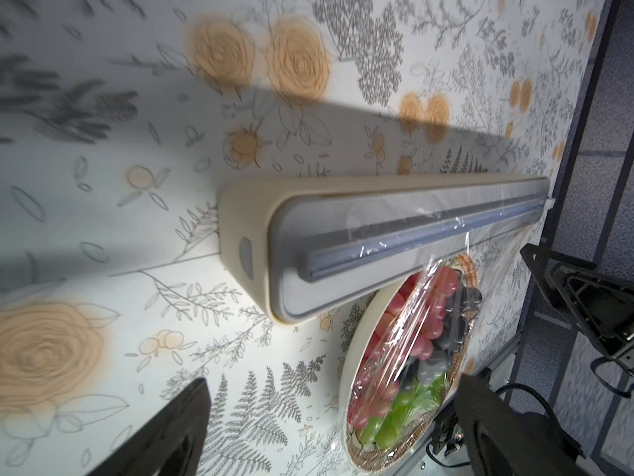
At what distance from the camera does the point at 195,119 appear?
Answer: 5.0 inches.
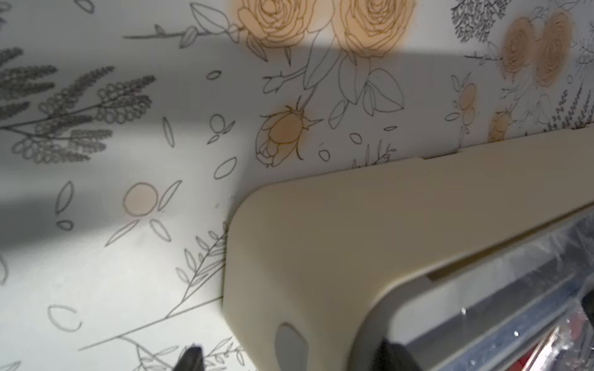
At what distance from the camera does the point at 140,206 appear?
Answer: 4.6 inches.
